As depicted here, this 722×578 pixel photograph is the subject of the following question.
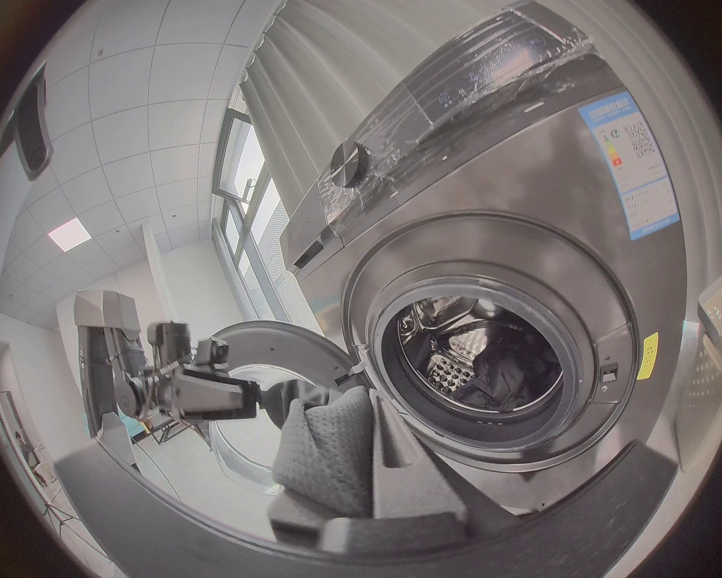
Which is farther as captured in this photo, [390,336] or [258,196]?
[258,196]

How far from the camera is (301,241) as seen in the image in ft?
1.165

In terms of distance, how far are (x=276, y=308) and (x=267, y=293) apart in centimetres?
23.2

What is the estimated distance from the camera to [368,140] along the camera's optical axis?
0.196 meters

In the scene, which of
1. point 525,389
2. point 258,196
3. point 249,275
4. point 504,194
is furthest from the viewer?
point 249,275

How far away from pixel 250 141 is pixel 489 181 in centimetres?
260.0

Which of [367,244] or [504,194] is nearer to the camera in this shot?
[504,194]

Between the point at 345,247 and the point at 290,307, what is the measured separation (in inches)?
90.88

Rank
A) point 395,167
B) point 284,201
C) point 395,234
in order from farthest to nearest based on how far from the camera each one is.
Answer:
point 284,201 > point 395,234 > point 395,167

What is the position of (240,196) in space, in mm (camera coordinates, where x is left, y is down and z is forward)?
(1722, -1282, 2324)

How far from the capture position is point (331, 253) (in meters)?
0.316

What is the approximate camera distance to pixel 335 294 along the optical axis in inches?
14.20

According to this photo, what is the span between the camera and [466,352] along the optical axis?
529 mm

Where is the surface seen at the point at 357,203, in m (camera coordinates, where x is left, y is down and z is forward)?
(0.005, -0.107, 0.236)

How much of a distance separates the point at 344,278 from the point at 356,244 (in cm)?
7.2

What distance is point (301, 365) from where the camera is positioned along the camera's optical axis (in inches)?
13.79

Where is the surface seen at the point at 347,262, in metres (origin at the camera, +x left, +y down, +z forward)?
(0.023, -0.039, 0.302)

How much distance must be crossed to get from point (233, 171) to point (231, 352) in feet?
9.469

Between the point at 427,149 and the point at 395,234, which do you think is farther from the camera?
the point at 395,234

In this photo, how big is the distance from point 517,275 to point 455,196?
9.8cm

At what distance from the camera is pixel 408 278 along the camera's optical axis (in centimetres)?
25.1

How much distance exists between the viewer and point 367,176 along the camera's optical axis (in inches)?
8.24

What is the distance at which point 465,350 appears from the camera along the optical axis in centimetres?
53.3
